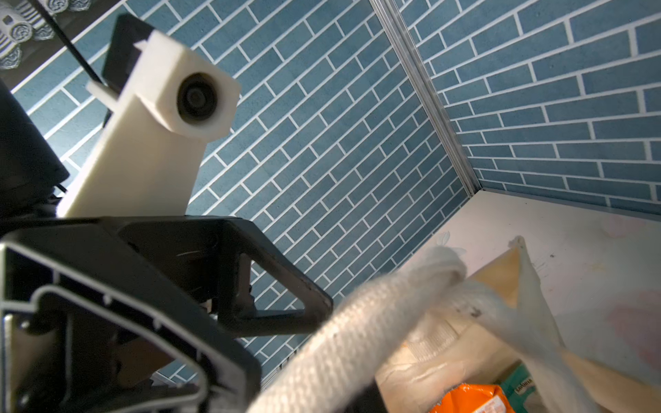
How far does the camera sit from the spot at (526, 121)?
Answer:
48.3 cm
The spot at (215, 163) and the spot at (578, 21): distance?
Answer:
67.1 cm
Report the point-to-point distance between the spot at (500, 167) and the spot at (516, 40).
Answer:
30.1 cm
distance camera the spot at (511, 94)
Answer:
47.2 cm
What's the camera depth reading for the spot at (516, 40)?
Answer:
40.4 cm
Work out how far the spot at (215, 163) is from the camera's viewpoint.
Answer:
53.9 cm
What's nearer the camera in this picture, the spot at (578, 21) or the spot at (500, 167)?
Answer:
the spot at (578, 21)
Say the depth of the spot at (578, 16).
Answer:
32.7 cm
